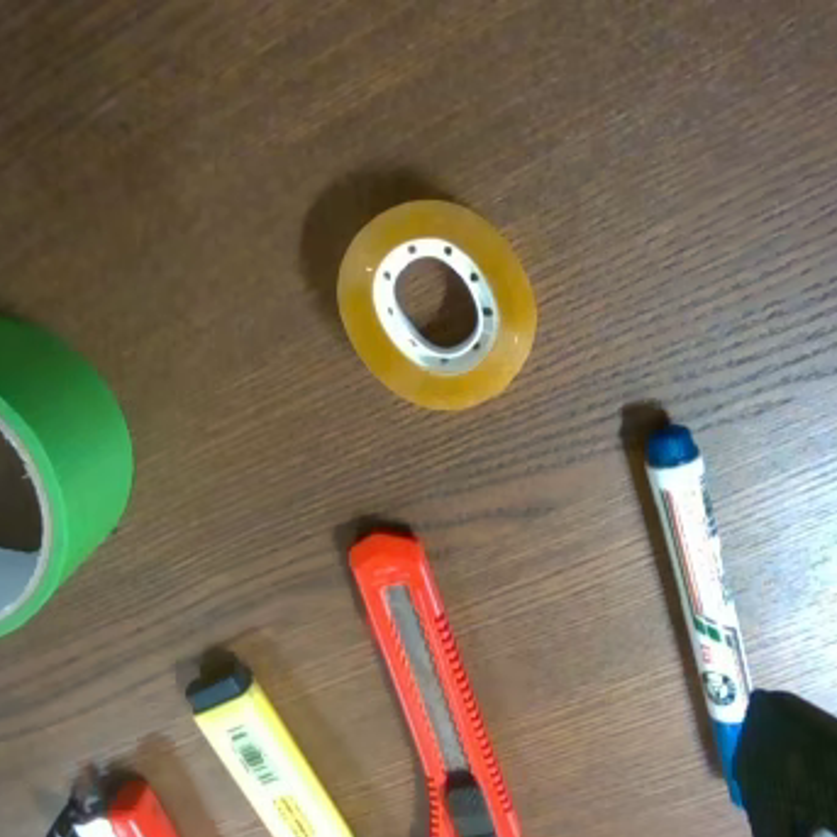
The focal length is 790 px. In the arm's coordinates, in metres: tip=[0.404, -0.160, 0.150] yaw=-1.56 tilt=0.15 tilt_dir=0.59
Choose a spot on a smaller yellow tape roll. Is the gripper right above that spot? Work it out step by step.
Smaller yellow tape roll: pixel (438, 377)
Going straight down, the gripper lands at: (409, 399)
Error right in the image ~ 0.008 m
Error up in the image ~ 0.012 m
Image right, in the arm's axes = (cos(yaw), sin(yaw)) = (cos(-1.56), sin(-1.56)) = (0.011, -1.000)
Image up, in the arm's axes = (-sin(yaw), cos(yaw)) = (1.000, 0.011)
Move = error right * image right + error up * image up = 0.008 * (0.011, -1.000) + 0.012 * (1.000, 0.011) = (0.012, -0.008) m
Goal = tip + move = (0.404, -0.160) + (0.012, -0.008) = (0.416, -0.168) m
Distance to move = sqrt(0.012**2 + (-0.008)**2) = 0.014 m
Lined up (within 0.02 m)? 0.014 < 0.02, so yes
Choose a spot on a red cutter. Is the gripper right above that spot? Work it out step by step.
Red cutter: pixel (477, 833)
Going straight down, the gripper lands at: (409, 399)
Error right in the image ~ 0.027 m
Error up in the image ~ -0.155 m
Image right, in the arm's axes = (cos(yaw), sin(yaw)) = (cos(-1.56), sin(-1.56)) = (0.011, -1.000)
Image up, in the arm's axes = (-sin(yaw), cos(yaw)) = (1.000, 0.011)
Move = error right * image right + error up * image up = 0.027 * (0.011, -1.000) + (-0.155) * (1.000, 0.011) = (-0.155, -0.029) m
Goal = tip + move = (0.404, -0.160) + (-0.155, -0.029) = (0.249, -0.189) m
Distance to move = sqrt((-0.155)**2 + (-0.029)**2) = 0.158 m
Lined up (within 0.02 m)? 0.158 >= 0.02, so no
